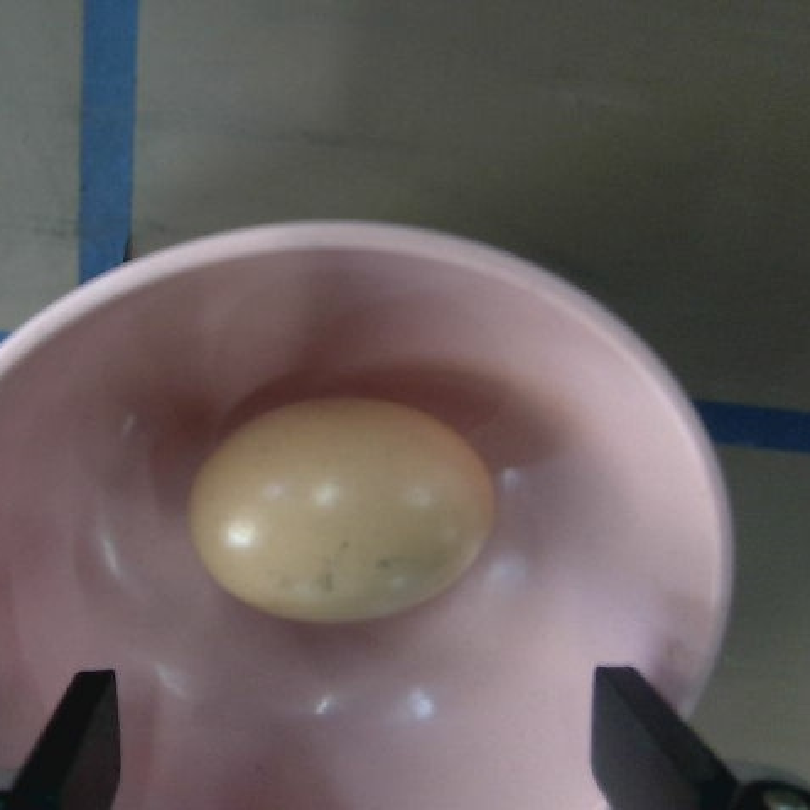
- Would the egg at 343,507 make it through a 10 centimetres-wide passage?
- Yes.
